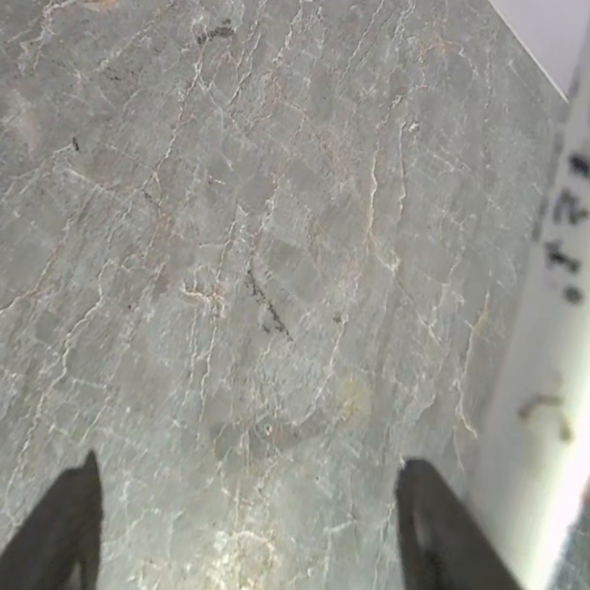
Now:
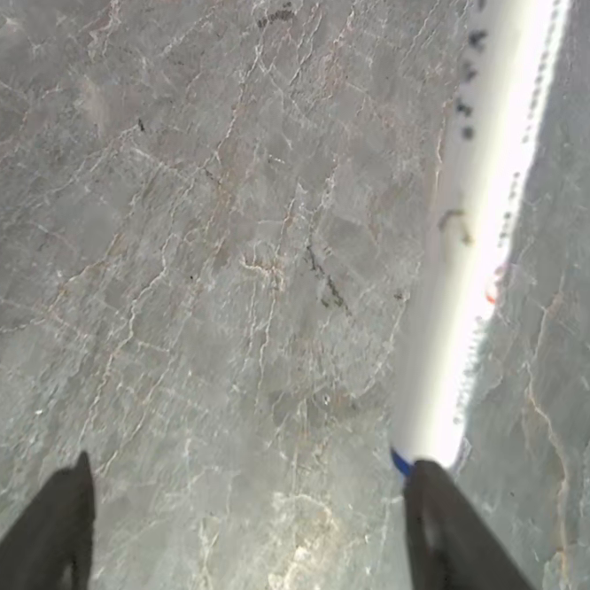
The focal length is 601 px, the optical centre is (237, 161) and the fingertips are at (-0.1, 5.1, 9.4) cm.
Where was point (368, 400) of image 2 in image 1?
[309, 427]
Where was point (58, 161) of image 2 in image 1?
out of view
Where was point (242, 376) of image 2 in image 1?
[183, 410]
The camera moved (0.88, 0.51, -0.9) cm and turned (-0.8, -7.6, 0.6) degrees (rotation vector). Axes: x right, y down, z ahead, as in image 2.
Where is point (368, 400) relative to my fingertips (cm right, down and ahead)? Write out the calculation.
In image 1: (309, 427)
Lens distortion: small
Without the rotation = (309, 427) rotated by (0.8, 7.6, -0.6) degrees = (394, 422)
Parallax in x = 394 - 368 = 26 px
Pixels from centre = 394 - 237 = 157 px
Depth = (focal length × move right - pixels from centre × move ahead) / parallax = (601 × 0.88 - 157 × (-0.9)) / 26 = (528.88 - (-141.3)) / 26 = 670.18 / 26 = 25.8 cm
Right of the camera ≈ 5.6 cm
Down from the camera ≈ 9.6 cm
From the fingertips = (right, down, depth) - fingertips = (5.6, 9.6, 25.8) - (-0.1, 5.1, 9.4) = (5.7, 4.5, 16.4) cm
Between the fingers? no
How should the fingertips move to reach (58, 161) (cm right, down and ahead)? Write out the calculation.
In image 1: out of view, so can't triangulate
Depth ≈ 24.4 cm
Right of the camera = (x - centre x) × depth / focal length = (58 - 237) × 24.4 / 601 = -7.3 cm
Down from the camera = (y - centre y) × depth / focal length = (161 - 161) × 24.4 / 601 = 0.0 cm
From the fingertips = (right, down, depth) - fingertips = (-7.3, 0.0, 24.4) - (-0.1, 5.1, 9.4) = (-7.2, -5.1, 15.0) cm
Between the fingers? no
